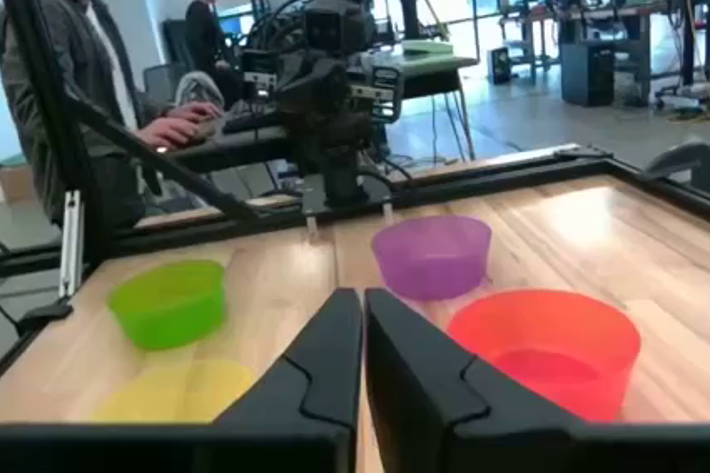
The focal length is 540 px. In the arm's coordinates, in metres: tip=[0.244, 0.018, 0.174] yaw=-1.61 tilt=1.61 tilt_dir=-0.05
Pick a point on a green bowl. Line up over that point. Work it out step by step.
Green bowl: at (157, 313)
Where the gripper would land: below the image
Offset right in the image ≈ -0.185 m
Offset up in the image ≈ 0.348 m
Image right, in the arm's axes = (cos(yaw), sin(yaw)) = (cos(-1.61), sin(-1.61)) = (-0.039, -0.999)
Image up, in the arm's axes = (-sin(yaw), cos(yaw)) = (0.999, -0.039)
Move = offset right × image right + offset up × image up = -0.185 × (-0.039, -0.999) + 0.348 × (0.999, -0.039) = (0.355, 0.171) m
Target = tip + move = (0.244, 0.018) + (0.355, 0.171) = (0.599, 0.189) m
Distance to move = √(0.355² + 0.171²) = 0.394 m
Lined up before moving (within 0.02 m)? 0.394 ≥ 0.02, so no
